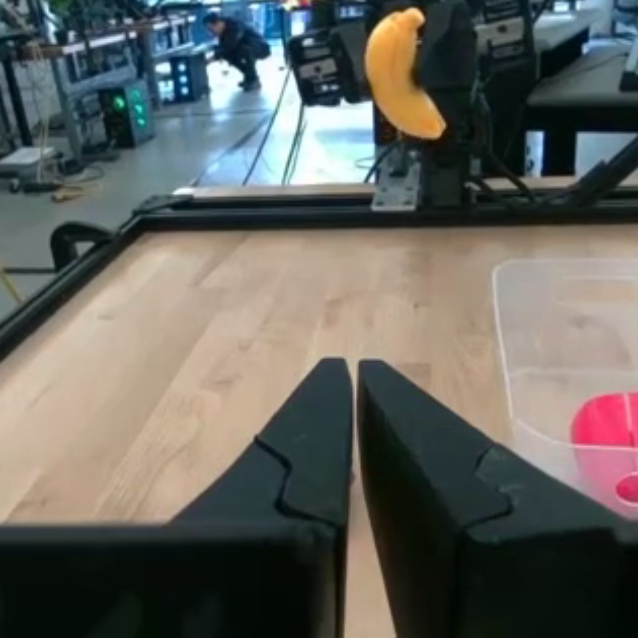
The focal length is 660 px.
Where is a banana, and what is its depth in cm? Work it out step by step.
Location: (402, 100)
Endpoints: (389, 14), (412, 134)
Apparent size = sqrt((412 - 389)**2 + (134 - 14)**2) = 122 px
Actual size ~ 8.0 cm
Depth = focal length * actual size / apparent size = 660 * 8.0 / 122 = 43.3 cm
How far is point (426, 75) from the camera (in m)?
0.435
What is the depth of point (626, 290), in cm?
55.7
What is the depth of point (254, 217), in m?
0.780
